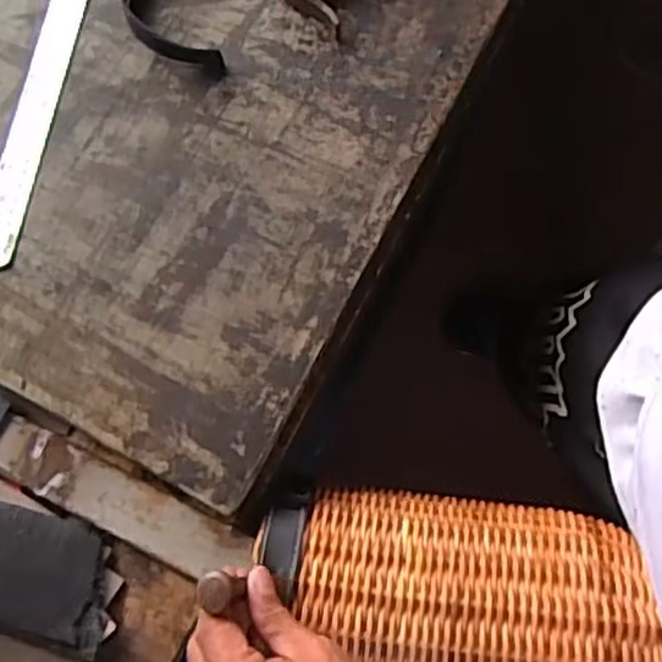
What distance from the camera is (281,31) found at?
23.29 inches

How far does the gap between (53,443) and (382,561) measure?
22.9 cm

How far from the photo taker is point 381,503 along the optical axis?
1.798 feet

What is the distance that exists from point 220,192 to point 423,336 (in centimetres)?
78.6

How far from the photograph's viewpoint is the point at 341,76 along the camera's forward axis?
1.895 ft

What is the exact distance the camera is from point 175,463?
521mm

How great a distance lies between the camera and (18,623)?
50.6cm

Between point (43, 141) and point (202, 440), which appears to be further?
point (43, 141)

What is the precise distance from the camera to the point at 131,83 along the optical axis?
583 mm

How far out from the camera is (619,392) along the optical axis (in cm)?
50.5

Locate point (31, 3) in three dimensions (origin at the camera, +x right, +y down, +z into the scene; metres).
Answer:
(-0.245, -0.267, 0.605)

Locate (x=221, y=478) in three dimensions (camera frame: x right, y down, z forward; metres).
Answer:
(-0.069, 0.090, 0.517)

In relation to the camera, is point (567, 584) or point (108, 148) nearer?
point (567, 584)

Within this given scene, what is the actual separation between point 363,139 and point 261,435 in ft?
0.733

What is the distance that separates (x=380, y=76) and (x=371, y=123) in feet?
0.138

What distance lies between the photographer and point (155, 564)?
533 mm

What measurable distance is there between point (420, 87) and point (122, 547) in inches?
15.08

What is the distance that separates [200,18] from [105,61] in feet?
0.270

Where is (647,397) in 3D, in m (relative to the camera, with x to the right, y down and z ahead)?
(0.191, 0.038, 0.480)

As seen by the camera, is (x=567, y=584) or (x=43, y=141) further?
(x=43, y=141)

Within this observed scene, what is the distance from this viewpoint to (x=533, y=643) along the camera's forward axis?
0.485m
